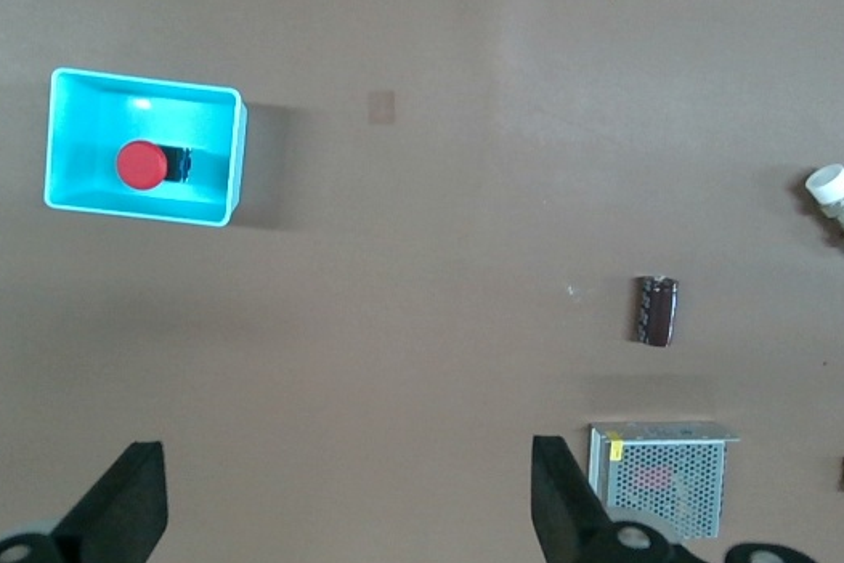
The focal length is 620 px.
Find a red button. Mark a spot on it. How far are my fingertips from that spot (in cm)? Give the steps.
Where the fingertips would meet: at (352, 453), depth ≈ 16.4 cm
Red button: at (142, 167), depth ≈ 47.6 cm
Forward = object depth - fingertip depth = 47.6 - 16.4 = 31.2 cm
Right of the fingertips ≈ -18.1 cm
Down from the fingertips ≈ -10.1 cm
Straight-line distance = √(forward² + right² + down²) = √(31.2² + (-18.1)² + (-10.1)²) = 37.5 cm
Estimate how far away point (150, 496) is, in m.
0.141
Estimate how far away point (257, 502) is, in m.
0.594
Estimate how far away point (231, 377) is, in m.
0.578
